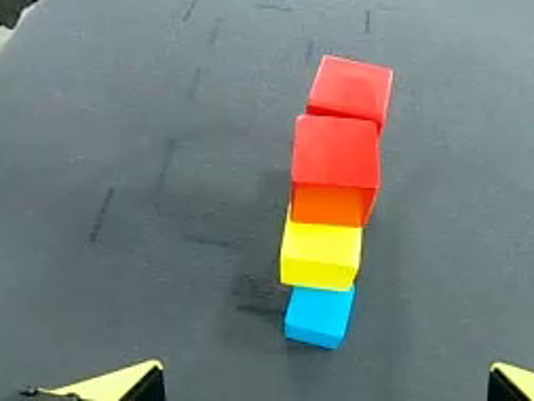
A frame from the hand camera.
[request] Tell me if the yellow cube at <319, 252> would slide into a 2cm opening without touching the sides. True or false?
[reply] false
[request] Work out how far the red cube at <349, 87> is from the camera's viewpoint. Measure in cm.
[reply] 17.6
